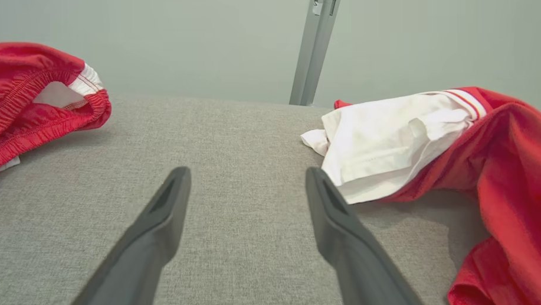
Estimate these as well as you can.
the surface at 298,259–the surface at 38,137 distance: 0.260 meters.
lens-to-surface at 298,259 distance: 0.213 meters.
the surface at 158,88 depth from viewpoint: 0.720 meters.
depth reading for the surface at 38,137: 0.249 meters.
estimated depth of the surface at 503,234: 0.199 meters.
the surface at 308,39 depth: 0.717 meters.
the surface at 308,39 / the surface at 297,275 distance: 0.629 meters.
the surface at 297,275/the surface at 344,153 closer to camera: The surface at 297,275.
